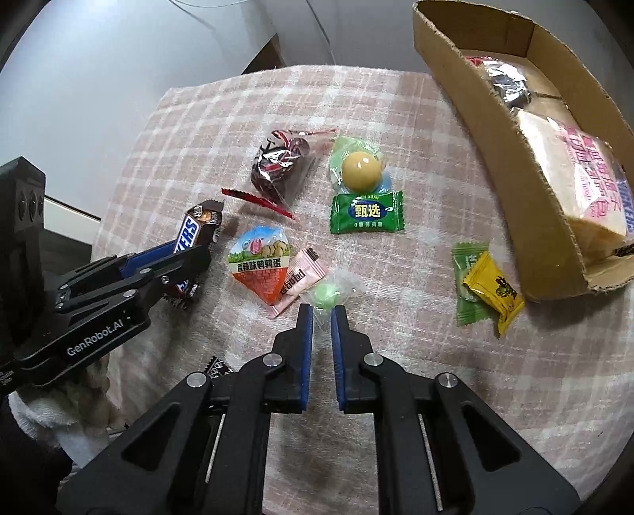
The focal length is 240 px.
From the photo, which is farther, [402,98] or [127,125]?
[127,125]

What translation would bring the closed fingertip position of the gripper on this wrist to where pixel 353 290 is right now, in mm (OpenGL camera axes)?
(19, 13, -13)

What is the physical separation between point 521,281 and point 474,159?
0.089 m

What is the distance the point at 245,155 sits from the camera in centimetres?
19.0

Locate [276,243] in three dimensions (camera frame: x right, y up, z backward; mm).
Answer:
(-25, 4, -147)

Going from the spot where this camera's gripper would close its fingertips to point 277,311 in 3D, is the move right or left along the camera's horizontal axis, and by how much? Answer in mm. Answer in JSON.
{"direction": "left", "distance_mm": 27}

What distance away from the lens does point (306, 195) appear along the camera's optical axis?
165mm

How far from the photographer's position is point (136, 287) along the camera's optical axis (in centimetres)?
9.9

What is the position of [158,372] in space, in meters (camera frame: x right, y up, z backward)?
(-0.144, -0.110, -0.165)

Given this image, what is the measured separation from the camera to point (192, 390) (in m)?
0.057

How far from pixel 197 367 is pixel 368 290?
0.459 ft

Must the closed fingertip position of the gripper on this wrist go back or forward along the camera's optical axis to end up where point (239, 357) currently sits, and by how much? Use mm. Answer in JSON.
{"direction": "forward", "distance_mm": 20}

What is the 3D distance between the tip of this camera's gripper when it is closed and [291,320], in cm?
2.7

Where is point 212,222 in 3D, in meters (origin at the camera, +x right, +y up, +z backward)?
(-0.072, 0.019, -0.154)

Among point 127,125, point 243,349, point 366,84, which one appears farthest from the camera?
point 127,125

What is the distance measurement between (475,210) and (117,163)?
17.75 inches

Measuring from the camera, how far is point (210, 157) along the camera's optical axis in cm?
20.3

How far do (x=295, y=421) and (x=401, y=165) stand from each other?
0.602ft

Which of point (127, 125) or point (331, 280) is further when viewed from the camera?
point (127, 125)

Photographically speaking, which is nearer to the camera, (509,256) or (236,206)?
(509,256)

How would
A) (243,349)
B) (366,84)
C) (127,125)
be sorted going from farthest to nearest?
(127,125) > (366,84) > (243,349)

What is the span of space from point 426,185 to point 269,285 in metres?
0.119

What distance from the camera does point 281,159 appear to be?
143 millimetres

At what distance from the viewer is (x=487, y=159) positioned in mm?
123

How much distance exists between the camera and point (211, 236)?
0.157m

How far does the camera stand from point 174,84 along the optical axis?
0.998ft

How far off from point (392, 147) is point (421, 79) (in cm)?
8.9
